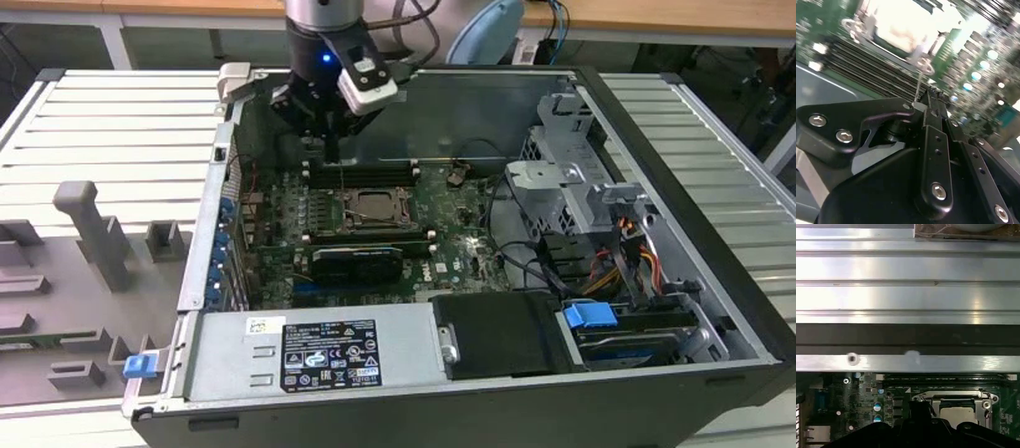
**Question:** Point (820, 175) and point (968, 69): which of them is farther from the lens?
**Answer:** point (968, 69)

**Question:** Distance of point (827, 96) from the lens? Use m. A rough figure will do.
**Answer:** 0.21

**Question:** the depth at point (962, 96)? Use m. A rough figure will do.
**Answer:** 0.21

**Question:** Now find how far point (827, 96) is from point (968, 69). Use m. A rough figure will do.
**Answer:** 0.16

**Question:** Give me the direct distance from point (820, 175) to point (947, 181). Use m. A rough figure will do.
**Answer:** 0.05

